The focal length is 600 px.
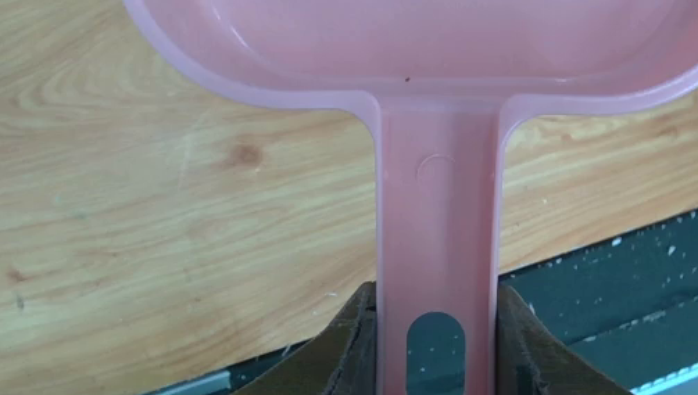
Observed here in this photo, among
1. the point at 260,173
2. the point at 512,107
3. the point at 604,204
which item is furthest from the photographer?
the point at 604,204

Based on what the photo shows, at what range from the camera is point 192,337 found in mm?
354

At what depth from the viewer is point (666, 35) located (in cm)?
12.3

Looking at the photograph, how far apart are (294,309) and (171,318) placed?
0.067 metres

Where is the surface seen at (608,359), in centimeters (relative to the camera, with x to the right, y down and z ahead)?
(17.9, 11.2, 38.8)

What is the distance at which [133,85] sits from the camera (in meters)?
0.318

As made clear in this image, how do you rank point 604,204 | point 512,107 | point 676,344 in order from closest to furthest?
point 512,107 → point 604,204 → point 676,344

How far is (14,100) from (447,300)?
0.885 ft

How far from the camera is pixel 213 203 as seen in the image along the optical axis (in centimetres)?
33.7

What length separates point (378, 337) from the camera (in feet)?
0.388

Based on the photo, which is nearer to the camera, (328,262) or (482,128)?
(482,128)

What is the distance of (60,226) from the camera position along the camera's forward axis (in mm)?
331

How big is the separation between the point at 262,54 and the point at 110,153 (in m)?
0.205

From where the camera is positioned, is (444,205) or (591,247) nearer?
(444,205)

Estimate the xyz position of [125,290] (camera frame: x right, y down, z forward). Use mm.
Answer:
(-118, 51, 343)

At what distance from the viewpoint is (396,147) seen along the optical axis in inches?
4.70

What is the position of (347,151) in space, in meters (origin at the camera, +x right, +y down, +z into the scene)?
(0.000, -0.025, 0.338)

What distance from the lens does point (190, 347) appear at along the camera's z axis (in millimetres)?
355

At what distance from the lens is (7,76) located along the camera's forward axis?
311 millimetres

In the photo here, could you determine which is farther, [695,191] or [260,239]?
[695,191]

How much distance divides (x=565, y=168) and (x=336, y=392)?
308 mm

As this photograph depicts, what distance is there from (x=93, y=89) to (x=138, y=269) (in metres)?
0.095

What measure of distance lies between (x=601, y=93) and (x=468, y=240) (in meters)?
0.039
